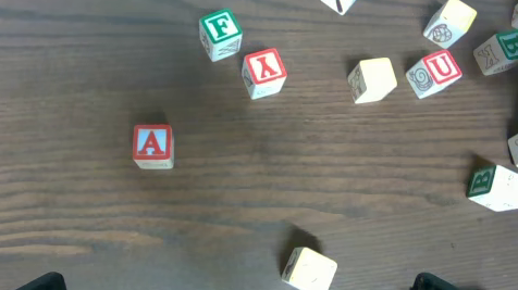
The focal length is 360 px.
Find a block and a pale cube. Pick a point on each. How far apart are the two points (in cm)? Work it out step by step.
Block: at (452, 21), depth ≈ 33.8 cm
Pale cube: at (371, 79), depth ≈ 31.5 cm
Gap across the image ≈ 10.8 cm
Depth gap = 33.8 - 31.5 = 2.3 cm
Distance = √(gap across the image² + depth gap²) = √(10.8² + 2.3²) = 11.0 cm
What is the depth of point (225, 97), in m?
0.333
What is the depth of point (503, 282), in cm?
31.3
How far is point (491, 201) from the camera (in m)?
0.311
